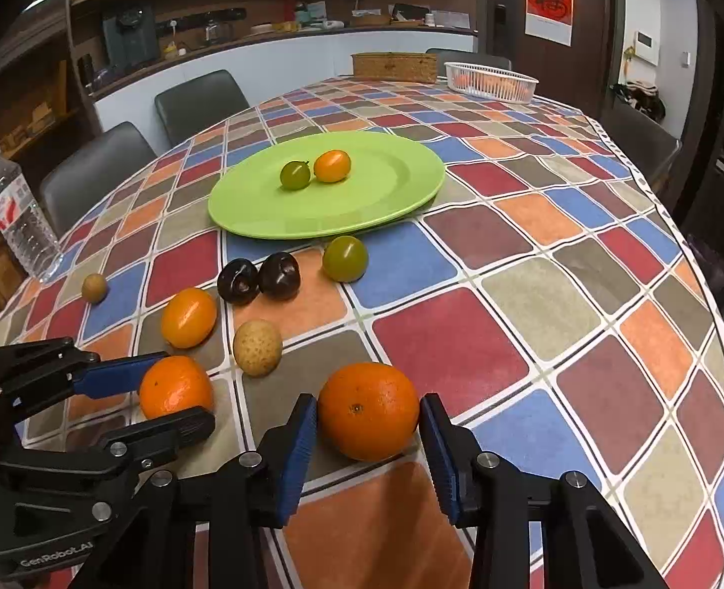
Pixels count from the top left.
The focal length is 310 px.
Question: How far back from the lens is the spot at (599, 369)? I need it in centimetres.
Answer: 13.6 centimetres

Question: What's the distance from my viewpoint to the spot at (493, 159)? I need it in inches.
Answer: 12.7 inches

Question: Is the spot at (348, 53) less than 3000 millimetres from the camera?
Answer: yes

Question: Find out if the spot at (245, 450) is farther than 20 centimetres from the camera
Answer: no

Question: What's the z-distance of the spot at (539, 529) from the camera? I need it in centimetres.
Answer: 8.8 centimetres

